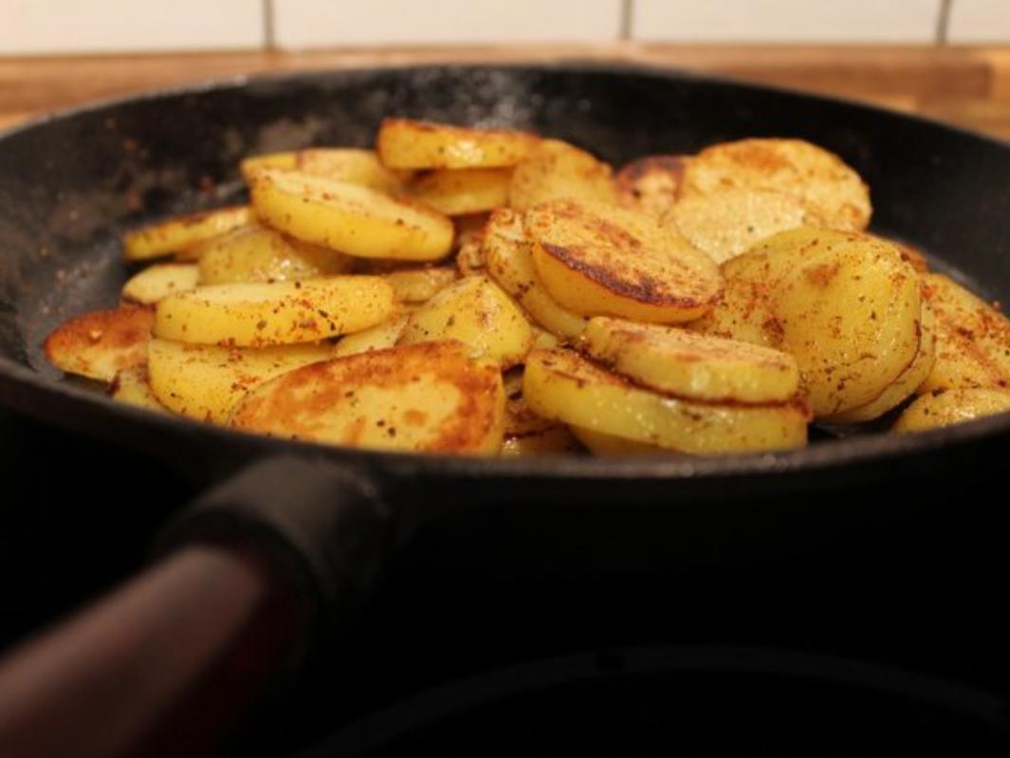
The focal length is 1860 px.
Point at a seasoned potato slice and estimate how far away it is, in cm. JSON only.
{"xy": [652, 411], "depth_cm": 38.8}
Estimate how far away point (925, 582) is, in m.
0.40
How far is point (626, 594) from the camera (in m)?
0.38
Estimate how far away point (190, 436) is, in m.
0.35
